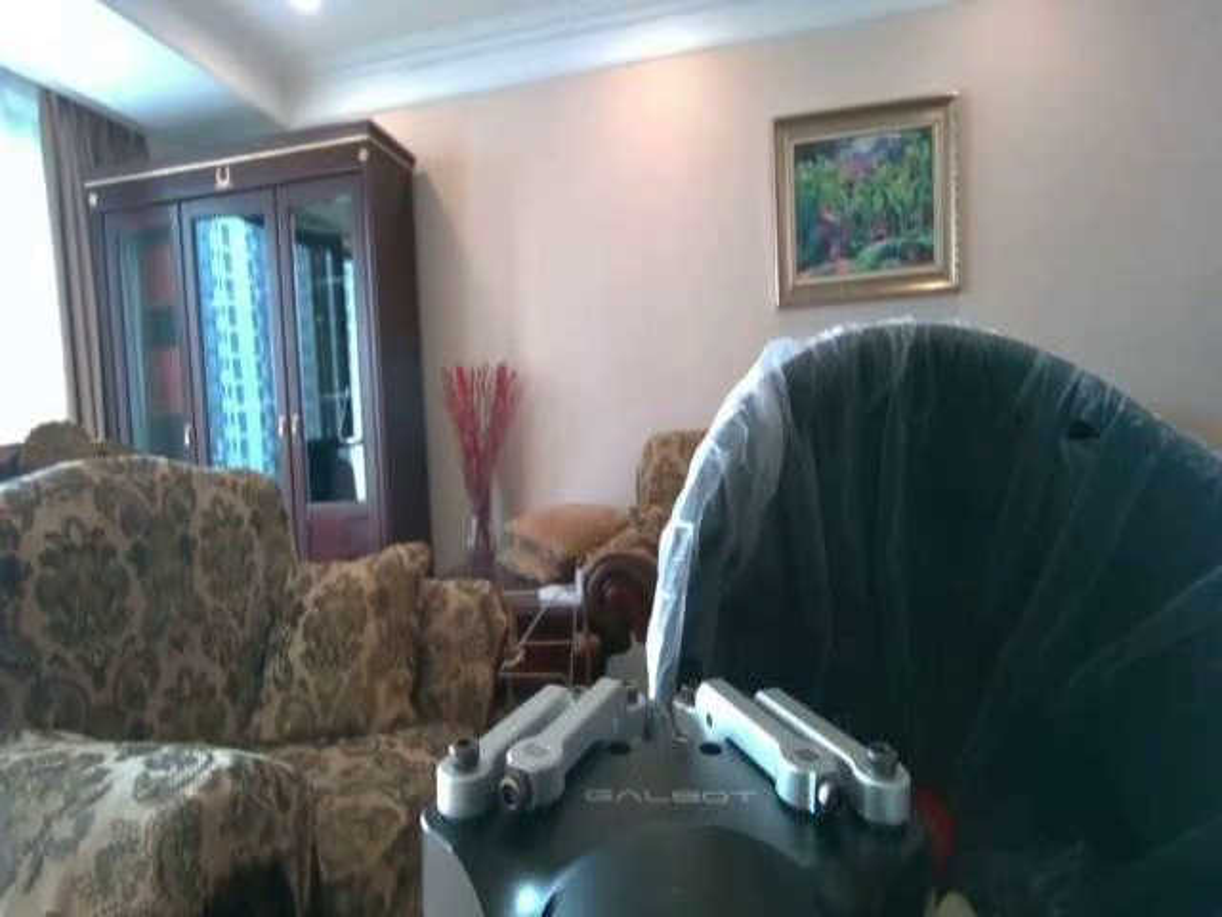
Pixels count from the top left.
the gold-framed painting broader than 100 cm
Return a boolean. false
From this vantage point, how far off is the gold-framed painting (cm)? 273 cm
